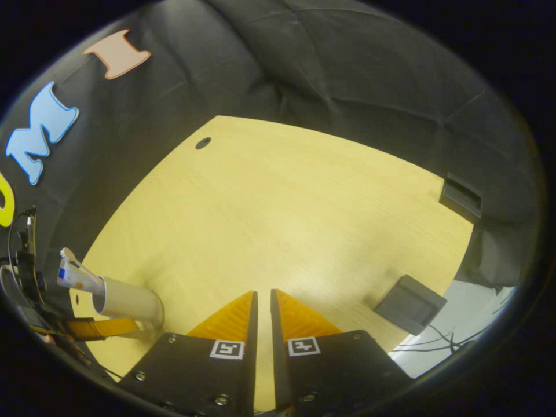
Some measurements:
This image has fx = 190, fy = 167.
| distant one of point column 331, row 310, point column 351, row 346 | point column 331, row 310 |
| point column 185, row 128 depth (from camera) (cm) | 56.3 |
| camera range to point column 208, row 332 (cm) | 7.3 |
